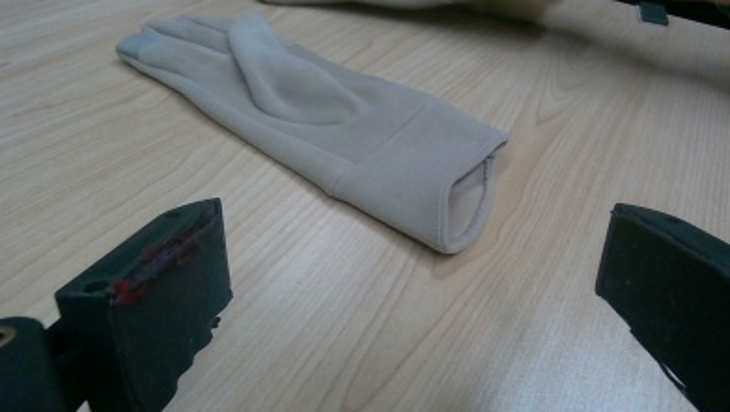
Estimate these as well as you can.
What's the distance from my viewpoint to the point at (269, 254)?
0.159 m
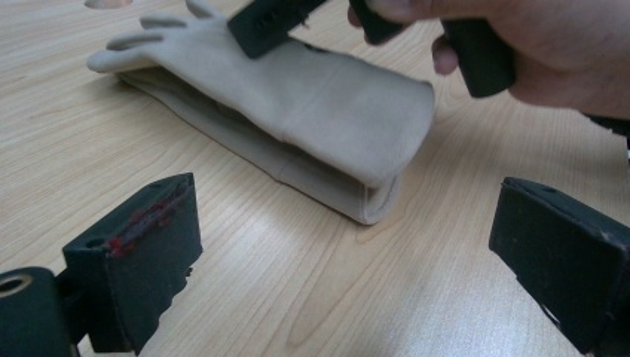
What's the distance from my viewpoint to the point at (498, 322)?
0.138 m
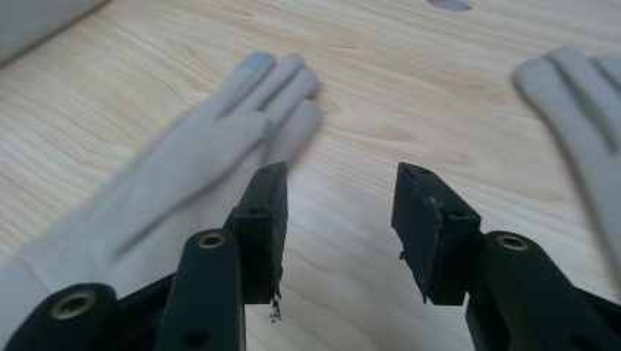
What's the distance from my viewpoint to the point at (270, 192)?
0.085 m
